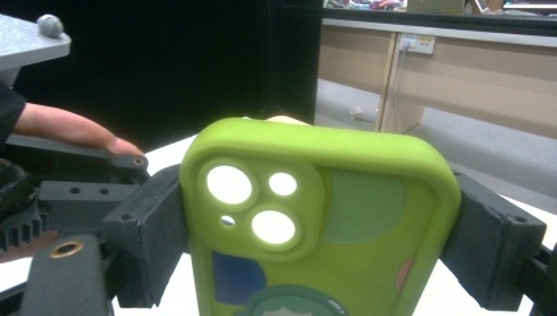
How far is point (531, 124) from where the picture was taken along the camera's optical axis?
49.55 inches

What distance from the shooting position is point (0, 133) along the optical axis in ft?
0.352

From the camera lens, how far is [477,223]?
7.3 centimetres

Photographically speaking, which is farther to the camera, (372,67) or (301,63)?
(372,67)

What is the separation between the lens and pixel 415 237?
0.080m

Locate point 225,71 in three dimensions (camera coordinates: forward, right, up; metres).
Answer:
(1.306, -0.245, 0.395)

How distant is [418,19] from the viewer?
98.0 cm

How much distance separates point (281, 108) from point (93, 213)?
1557 mm

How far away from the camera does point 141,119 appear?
40.23 inches

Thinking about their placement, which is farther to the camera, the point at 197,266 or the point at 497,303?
the point at 197,266

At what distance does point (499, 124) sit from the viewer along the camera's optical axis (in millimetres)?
1354

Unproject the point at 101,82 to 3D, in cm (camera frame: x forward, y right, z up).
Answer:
(88.0, -54.9, 23.5)

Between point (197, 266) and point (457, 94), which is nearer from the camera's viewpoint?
point (197, 266)

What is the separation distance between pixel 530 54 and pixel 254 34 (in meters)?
1.188

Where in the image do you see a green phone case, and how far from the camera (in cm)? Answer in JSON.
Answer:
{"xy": [315, 217], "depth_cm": 7.9}

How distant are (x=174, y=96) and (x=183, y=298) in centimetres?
100.2

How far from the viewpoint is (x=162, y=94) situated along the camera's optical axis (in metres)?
1.067

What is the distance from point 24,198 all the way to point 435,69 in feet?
5.395
